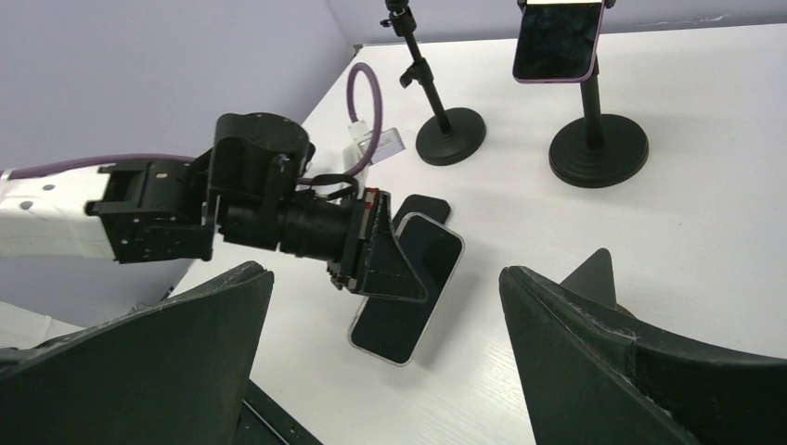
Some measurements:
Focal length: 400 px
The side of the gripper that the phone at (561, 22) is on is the right.
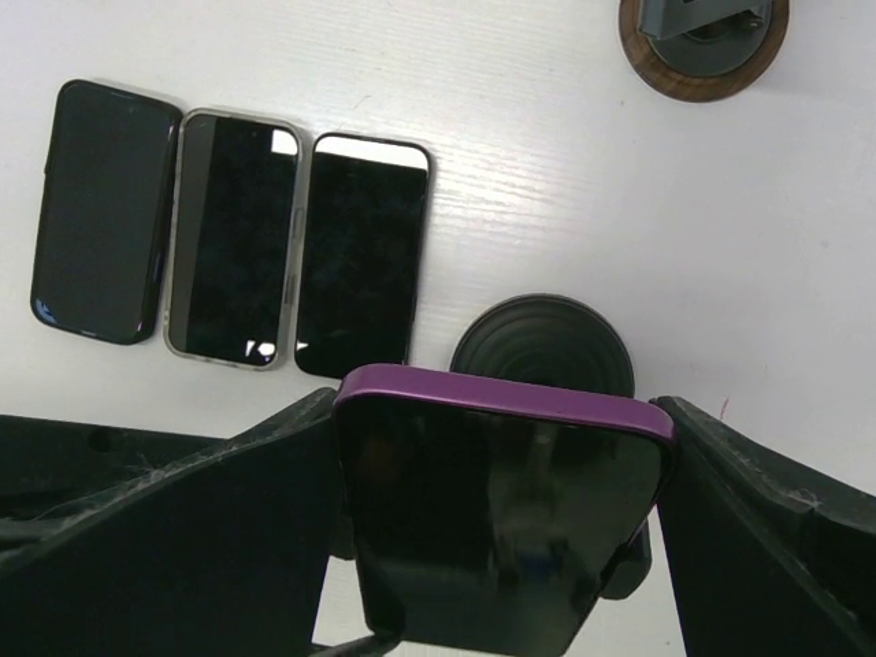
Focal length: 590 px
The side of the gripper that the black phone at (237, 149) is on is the left.
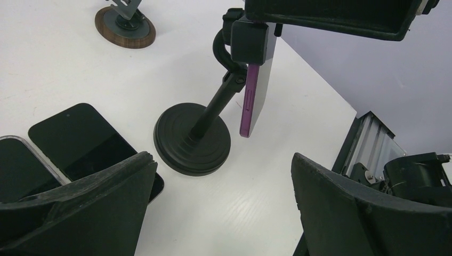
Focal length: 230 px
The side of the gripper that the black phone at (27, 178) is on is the left.
